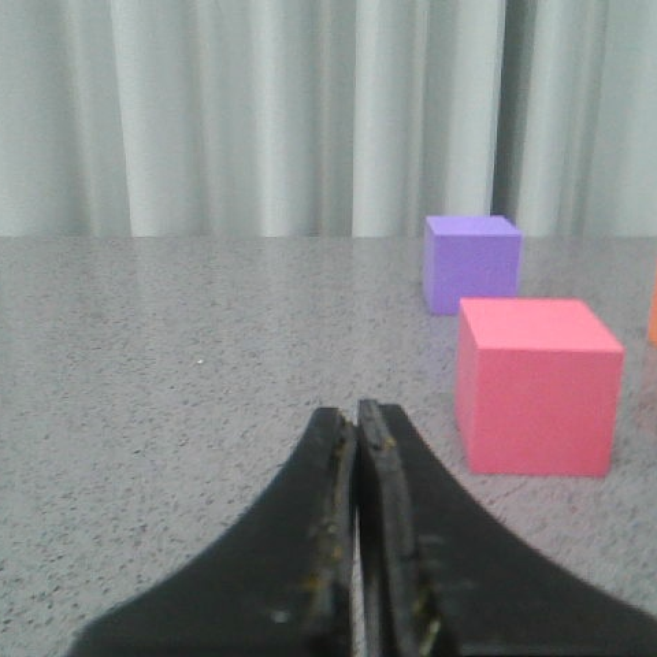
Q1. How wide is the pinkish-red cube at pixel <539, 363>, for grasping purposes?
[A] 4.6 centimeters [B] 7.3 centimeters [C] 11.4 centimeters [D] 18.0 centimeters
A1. [B]

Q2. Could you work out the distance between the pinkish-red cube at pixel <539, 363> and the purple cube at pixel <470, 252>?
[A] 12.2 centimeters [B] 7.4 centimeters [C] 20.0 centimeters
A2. [C]

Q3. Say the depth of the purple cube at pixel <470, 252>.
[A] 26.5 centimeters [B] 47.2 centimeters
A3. [B]

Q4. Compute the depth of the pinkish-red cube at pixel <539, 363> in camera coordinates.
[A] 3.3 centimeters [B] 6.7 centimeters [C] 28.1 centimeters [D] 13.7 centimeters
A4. [C]

